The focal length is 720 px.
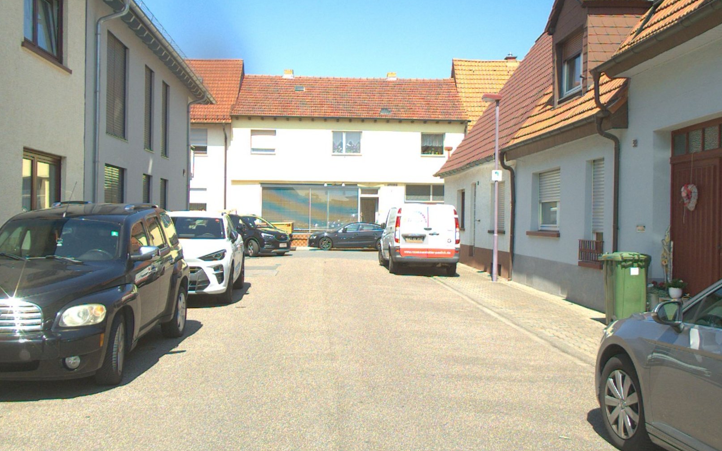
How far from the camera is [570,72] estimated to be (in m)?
16.4

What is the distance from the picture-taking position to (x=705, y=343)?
13.6ft

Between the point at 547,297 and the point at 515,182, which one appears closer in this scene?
the point at 547,297

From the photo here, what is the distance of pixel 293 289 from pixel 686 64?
8621 millimetres

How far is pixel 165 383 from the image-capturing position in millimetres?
6710

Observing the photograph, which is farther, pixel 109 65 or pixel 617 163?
pixel 109 65

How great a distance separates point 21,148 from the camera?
1136 cm

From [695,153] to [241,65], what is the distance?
34.4 metres

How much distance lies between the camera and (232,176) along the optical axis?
3782cm

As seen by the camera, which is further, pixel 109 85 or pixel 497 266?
pixel 497 266

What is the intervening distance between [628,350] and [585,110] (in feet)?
29.6

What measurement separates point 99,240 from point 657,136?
8.11 meters

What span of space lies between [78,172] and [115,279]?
27.0ft

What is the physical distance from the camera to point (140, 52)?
18.9 metres

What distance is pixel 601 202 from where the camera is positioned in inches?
527

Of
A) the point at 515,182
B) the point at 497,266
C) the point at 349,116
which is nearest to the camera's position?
the point at 515,182

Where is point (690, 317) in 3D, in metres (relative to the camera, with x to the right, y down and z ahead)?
(1.88, 0.50, 4.20)

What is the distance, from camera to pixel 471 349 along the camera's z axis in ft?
28.7

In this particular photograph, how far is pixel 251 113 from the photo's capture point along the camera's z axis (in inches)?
1497

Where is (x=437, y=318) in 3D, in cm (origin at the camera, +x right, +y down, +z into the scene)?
(118, 138, 1128)

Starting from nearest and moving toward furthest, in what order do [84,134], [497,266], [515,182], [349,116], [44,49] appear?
[44,49]
[84,134]
[515,182]
[497,266]
[349,116]

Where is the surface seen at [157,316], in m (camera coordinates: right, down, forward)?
(-2.31, 0.99, 8.21)

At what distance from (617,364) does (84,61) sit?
12.5 m
